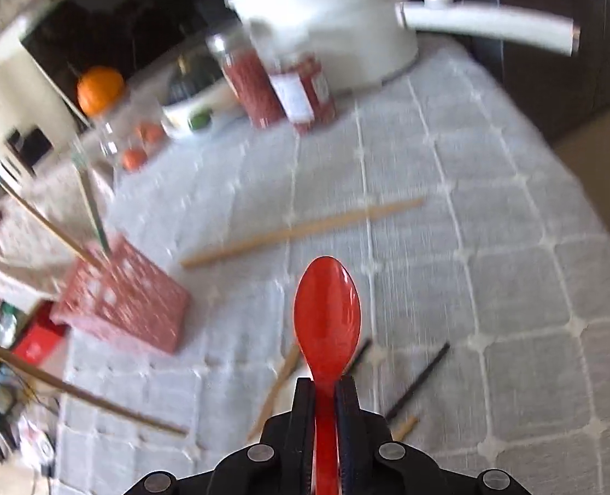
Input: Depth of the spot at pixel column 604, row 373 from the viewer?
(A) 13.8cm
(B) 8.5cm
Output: A
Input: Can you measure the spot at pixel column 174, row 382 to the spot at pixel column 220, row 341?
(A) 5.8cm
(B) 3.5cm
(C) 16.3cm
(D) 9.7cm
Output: A
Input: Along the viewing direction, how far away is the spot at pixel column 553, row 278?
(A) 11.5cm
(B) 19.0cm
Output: B
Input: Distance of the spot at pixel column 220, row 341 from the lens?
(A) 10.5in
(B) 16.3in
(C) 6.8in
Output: A
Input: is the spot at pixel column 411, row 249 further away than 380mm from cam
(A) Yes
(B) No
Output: B
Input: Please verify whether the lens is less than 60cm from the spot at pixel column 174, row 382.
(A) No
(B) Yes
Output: B
